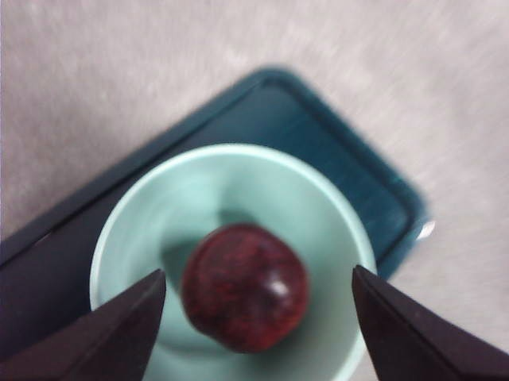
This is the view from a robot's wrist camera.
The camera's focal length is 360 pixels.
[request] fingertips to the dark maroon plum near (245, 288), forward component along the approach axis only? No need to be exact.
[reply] The dark maroon plum near (245, 288): 1 in.
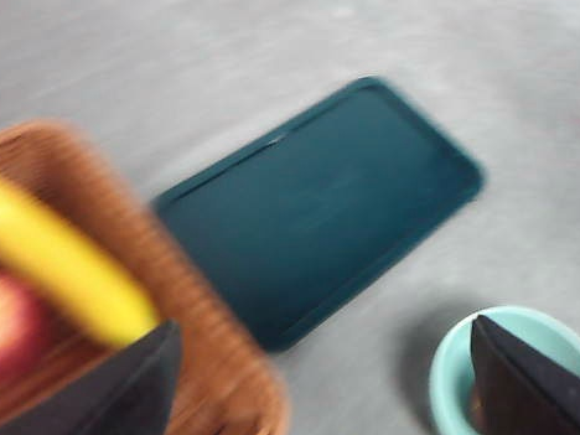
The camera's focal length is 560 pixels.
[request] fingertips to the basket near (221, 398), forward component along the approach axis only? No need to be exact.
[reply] The basket near (221, 398): 8 in.
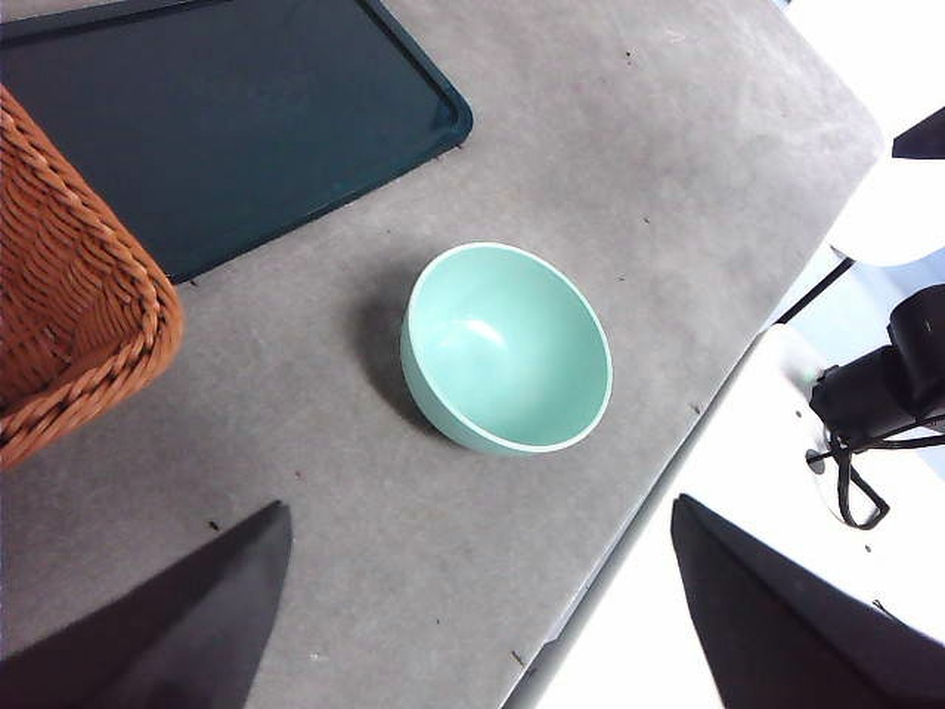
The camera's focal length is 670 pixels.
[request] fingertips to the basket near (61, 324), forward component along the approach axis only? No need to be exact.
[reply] The basket near (61, 324): 7 in.
